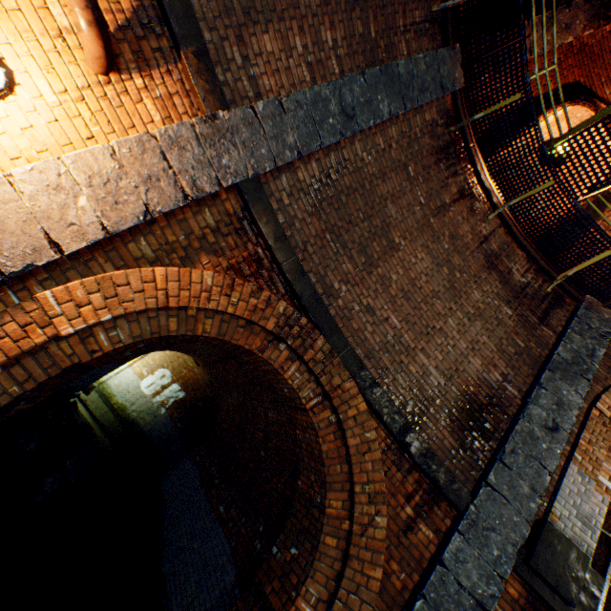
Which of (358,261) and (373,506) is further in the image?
(358,261)

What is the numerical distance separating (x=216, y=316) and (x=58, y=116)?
7.06ft

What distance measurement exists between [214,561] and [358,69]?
337 inches

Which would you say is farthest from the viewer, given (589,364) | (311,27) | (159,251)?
(589,364)

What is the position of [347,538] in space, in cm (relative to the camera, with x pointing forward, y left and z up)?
(341, -47, -260)

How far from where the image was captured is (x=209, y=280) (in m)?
3.22

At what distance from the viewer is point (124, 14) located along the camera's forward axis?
8.58 ft

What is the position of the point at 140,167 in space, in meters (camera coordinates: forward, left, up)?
(2.75, 1.48, 1.24)

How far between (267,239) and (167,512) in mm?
9358

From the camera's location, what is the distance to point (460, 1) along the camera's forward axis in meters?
5.02

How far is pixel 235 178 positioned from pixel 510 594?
5.62m

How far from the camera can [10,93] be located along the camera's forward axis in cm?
230

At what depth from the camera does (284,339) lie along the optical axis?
3.64m

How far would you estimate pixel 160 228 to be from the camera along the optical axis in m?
3.07

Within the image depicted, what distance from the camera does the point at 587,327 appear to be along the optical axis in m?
5.61

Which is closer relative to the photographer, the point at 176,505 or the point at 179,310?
the point at 179,310

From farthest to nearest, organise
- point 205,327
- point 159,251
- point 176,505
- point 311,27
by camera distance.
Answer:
point 176,505
point 311,27
point 205,327
point 159,251

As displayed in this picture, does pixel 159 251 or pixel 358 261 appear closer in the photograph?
pixel 159 251

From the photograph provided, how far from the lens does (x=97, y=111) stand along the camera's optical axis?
265cm

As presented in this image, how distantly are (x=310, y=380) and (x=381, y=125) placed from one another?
4034mm

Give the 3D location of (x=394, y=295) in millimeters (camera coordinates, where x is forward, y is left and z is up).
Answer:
(4719, -1379, 155)

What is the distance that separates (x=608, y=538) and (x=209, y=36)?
14.7 metres

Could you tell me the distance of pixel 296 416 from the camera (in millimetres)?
4223
